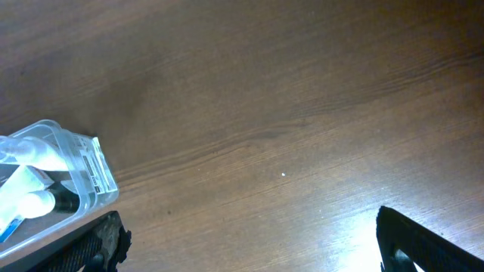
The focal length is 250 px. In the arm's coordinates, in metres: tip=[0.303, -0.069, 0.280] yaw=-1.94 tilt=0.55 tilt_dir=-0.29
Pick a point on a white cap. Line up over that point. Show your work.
White cap: at (38, 201)
Spot straight below the gripper: (249, 180)
Offset right in the picture ≈ -0.243 m
Offset up in the picture ≈ -0.021 m
Picture right, in the arm's axes = (cos(yaw), sin(yaw)) = (cos(-1.94), sin(-1.94)) = (-0.361, -0.933)
Picture up, in the arm's axes = (-sin(yaw), cos(yaw)) = (0.933, -0.361)
Move = offset right * picture right + offset up * picture up = -0.243 * (-0.361, -0.933) + (-0.021) * (0.933, -0.361) = (0.068, 0.234) m
New position = tip + move = (0.303, -0.069) + (0.068, 0.234) = (0.371, 0.165) m
Distance to move = sqrt(0.068^2 + 0.234^2) = 0.244 m
Lined up before the move (within 0.02 m)? 0.244 >= 0.02, so no
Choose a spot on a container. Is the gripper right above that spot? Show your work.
Container: at (89, 174)
Spot straight below the gripper: (249, 180)
Offset right in the picture ≈ -0.217 m
Offset up in the picture ≈ 0.009 m
Picture right, in the arm's axes = (cos(yaw), sin(yaw)) = (cos(-1.94), sin(-1.94)) = (-0.361, -0.933)
Picture up, in the arm's axes = (-sin(yaw), cos(yaw)) = (0.933, -0.361)
Move = offset right * picture right + offset up * picture up = -0.217 * (-0.361, -0.933) + 0.009 * (0.933, -0.361) = (0.087, 0.199) m
New position = tip + move = (0.303, -0.069) + (0.087, 0.199) = (0.390, 0.130) m
Distance to move = sqrt(0.087^2 + 0.199^2) = 0.217 m
Lined up (within 0.02 m)? 0.217 >= 0.02, so no
